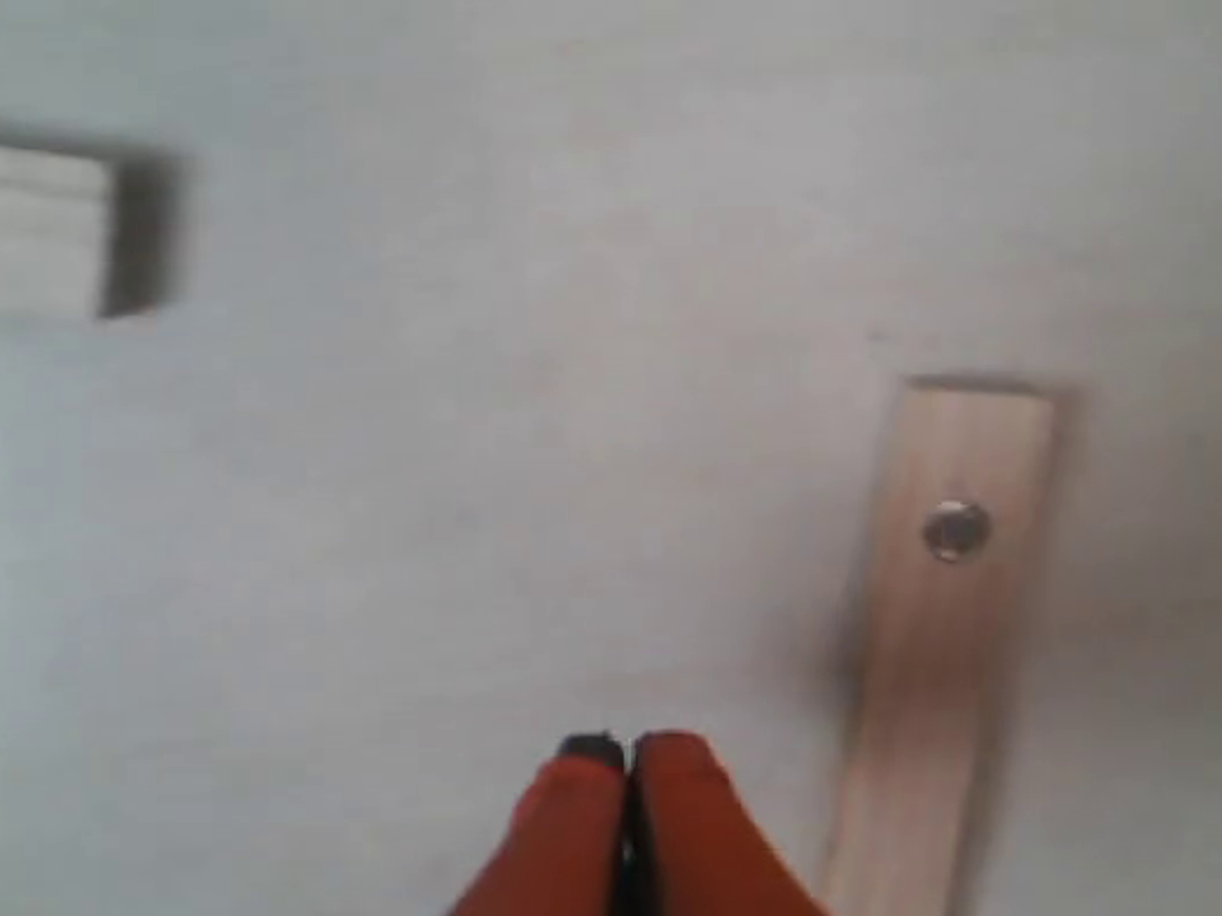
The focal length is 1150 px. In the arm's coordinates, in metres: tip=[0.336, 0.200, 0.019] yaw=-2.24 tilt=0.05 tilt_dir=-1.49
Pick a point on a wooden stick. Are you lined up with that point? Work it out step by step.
Wooden stick: pixel (973, 445)
Spot straight below the gripper: (621, 657)
Error right in the image: about 0.045 m
Error up in the image: about 0.030 m
Image right, in the arm's axes = (cos(yaw), sin(yaw)) = (cos(-2.24), sin(-2.24)) = (-0.620, -0.784)
Image up, in the arm's axes = (-sin(yaw), cos(yaw)) = (0.784, -0.620)
Move = error right * image right + error up * image up = 0.045 * (-0.620, -0.784) + 0.030 * (0.784, -0.620) = (-0.004, -0.054) m
Goal = tip + move = (0.336, 0.200) + (-0.004, -0.054) = (0.332, 0.146) m
Length of the move = sqrt((-0.004)^2 + (-0.054)^2) = 0.054 m
Lined up (within 0.02 m)? 0.054 >= 0.02, so no
